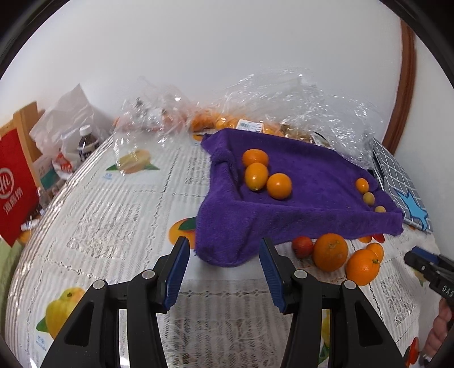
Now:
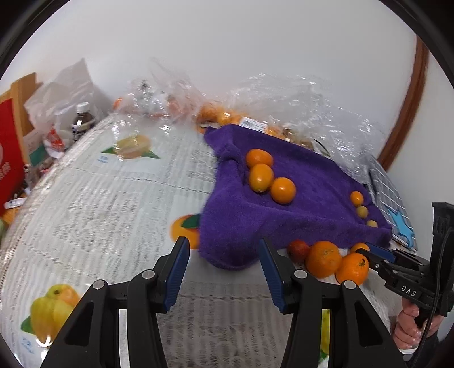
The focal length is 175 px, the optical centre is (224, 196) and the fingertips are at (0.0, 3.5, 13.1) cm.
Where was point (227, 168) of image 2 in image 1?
[220, 171]
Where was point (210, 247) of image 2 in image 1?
[206, 246]
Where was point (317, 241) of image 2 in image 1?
[320, 234]
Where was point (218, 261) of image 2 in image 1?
[214, 259]
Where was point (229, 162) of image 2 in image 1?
[222, 165]
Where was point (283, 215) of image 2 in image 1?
[274, 210]
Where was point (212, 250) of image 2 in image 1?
[208, 249]
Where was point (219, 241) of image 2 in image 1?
[214, 240]
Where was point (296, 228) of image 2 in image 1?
[292, 221]
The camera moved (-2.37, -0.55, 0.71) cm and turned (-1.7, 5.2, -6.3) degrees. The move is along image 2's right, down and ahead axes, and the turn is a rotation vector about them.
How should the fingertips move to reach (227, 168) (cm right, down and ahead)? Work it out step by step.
In image 1: (220, 171)
Lens distortion: small
With the camera's turn undone = (220, 171) rotated by (1.7, -5.2, 6.3) degrees = (207, 164)
Disparity in x = 207 - 227 = -20 px
Pixels from centre = 207 - 224 = -17 px
Depth = (focal length * move right - pixels from centre * move ahead) / disparity = (175 * (-2.37) - (-17) * 0.71) / (-20) = (-414.75 - (-12.07)) / (-20) = -402.68 / (-20) = 20.1 cm
Right of the camera = (x - centre x) * depth / focal length = (227 - 224) * 20.1 / 175 = 0.3 cm
Down from the camera = (y - centre y) * depth / focal length = (168 - 196) * 20.1 / 175 = -3.2 cm
Offset = (right, down, depth) - fingertips = (0.3, -3.2, 20.1) - (0.0, 3.5, 13.1) = (0.3, -6.7, 7.0) cm
Between the fingers? no
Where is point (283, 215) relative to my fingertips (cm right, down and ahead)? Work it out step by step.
In image 1: (274, 210)
Lens distortion: small
With the camera's turn undone = (274, 210) rotated by (1.7, -5.2, 6.3) degrees = (256, 209)
Disparity in x = 256 - 283 = -27 px
Pixels from centre = 256 - 224 = 32 px
Depth = (focal length * move right - pixels from centre * move ahead) / disparity = (175 * (-2.37) - 32 * 0.71) / (-27) = (-414.75 - 22.72) / (-27) = -437.47 / (-27) = 16.2 cm
Right of the camera ~ 5.7 cm
Down from the camera ~ 1.9 cm
Offset = (right, down, depth) - fingertips = (5.7, 1.9, 16.2) - (0.0, 3.5, 13.1) = (5.7, -1.6, 3.1) cm
Between the fingers? no
